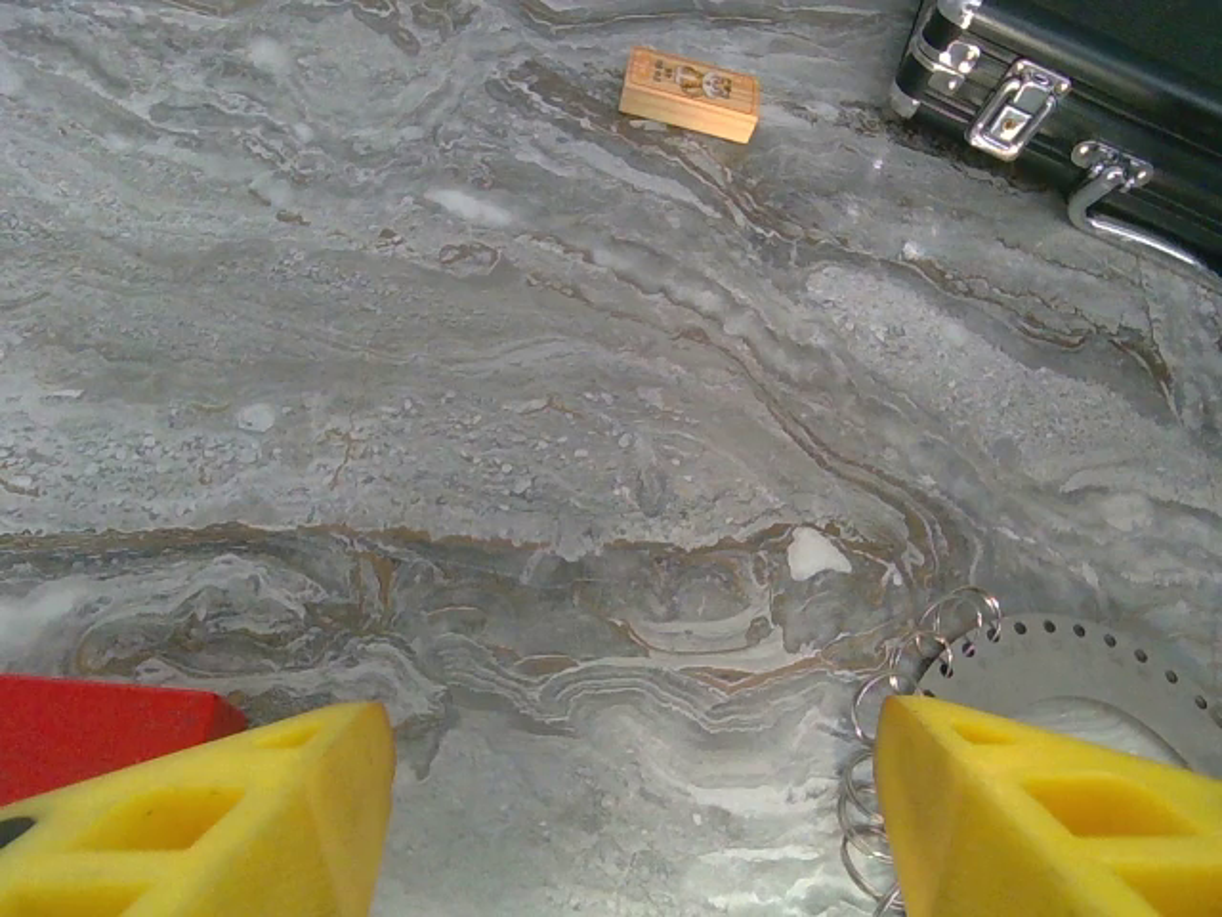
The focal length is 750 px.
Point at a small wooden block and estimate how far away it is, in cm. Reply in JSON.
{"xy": [673, 90], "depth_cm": 32.0}
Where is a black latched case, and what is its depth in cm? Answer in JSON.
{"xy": [1096, 94], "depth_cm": 31.4}
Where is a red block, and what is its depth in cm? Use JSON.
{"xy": [69, 730], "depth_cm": 15.3}
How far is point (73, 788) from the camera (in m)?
0.071
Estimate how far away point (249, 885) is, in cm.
6.1
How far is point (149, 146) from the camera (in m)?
0.267
